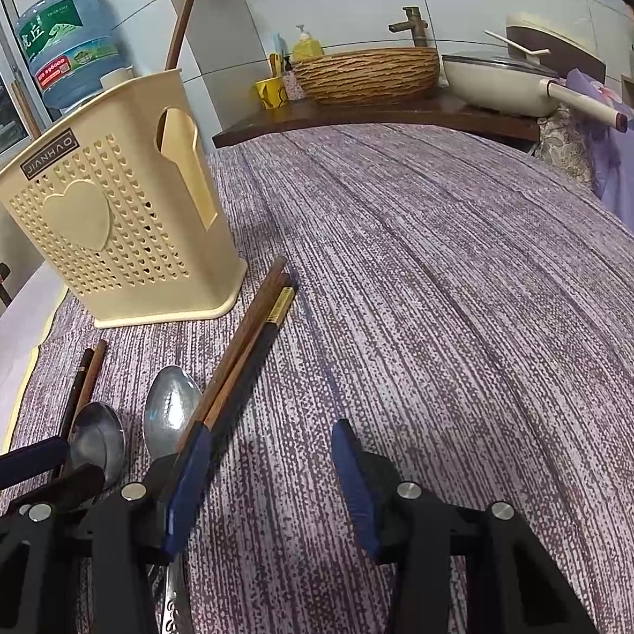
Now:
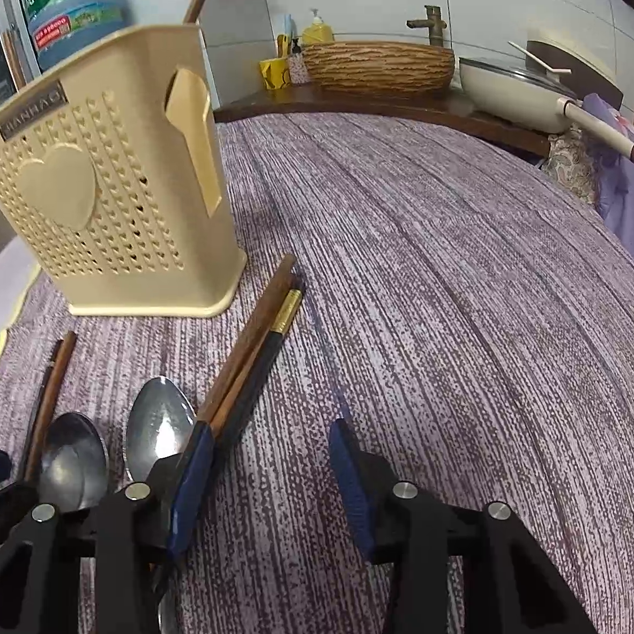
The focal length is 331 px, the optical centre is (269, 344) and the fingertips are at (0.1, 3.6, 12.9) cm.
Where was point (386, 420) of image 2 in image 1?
[369, 388]
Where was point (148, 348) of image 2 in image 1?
[164, 348]
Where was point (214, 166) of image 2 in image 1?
[207, 188]
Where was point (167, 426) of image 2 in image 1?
[179, 407]
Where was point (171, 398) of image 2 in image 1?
[182, 386]
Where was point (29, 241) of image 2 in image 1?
[56, 264]
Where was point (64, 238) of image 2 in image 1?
[86, 259]
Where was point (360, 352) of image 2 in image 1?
[346, 333]
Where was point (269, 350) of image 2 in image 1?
[265, 338]
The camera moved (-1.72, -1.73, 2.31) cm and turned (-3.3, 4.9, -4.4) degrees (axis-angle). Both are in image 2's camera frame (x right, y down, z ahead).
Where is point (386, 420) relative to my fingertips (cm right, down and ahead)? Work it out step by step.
Match in image 1: (369, 388)
Lens distortion: small
With the camera's turn undone = (369, 388) rotated by (3.3, -4.9, 4.4) degrees = (335, 374)
Parallax in x = 335 - 386 = -51 px
Pixels from centre = 335 - 269 = 66 px
Depth = (focal length * move right - pixels from centre * move ahead) / parallax = (331 * (-1.72) - 66 * 2.31) / (-51) = (-569.32 - 152.46) / (-51) = -721.78 / (-51) = 14.2 cm
Right of the camera ≈ 5.3 cm
Down from the camera ≈ 3.5 cm
Offset = (right, down, depth) - fingertips = (5.3, 3.5, 14.2) - (0.1, 3.6, 12.9) = (5.2, -0.1, 1.3) cm
Between the fingers? no
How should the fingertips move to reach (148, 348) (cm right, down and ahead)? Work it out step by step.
Match in image 1: (164, 348)
Lens distortion: small
With the camera's turn undone = (164, 348) rotated by (3.3, -4.9, 4.4) degrees = (132, 319)
Parallax in y = 319 - 348 = -29 px
Pixels from centre = 319 - 344 = -25 px
Depth = (focal length * move down - pixels from centre * move ahead) / parallax = (331 * (-1.73) - (-25) * 2.31) / (-29) = (-572.63 - (-57.75)) / (-29) = -514.88 / (-29) = 17.8 cm
Right of the camera ≈ -6.8 cm
Down from the camera ≈ 0.2 cm
Offset = (right, down, depth) - fingertips = (-6.8, 0.2, 17.8) - (0.1, 3.6, 12.9) = (-6.9, -3.4, 4.9) cm
Between the fingers? no
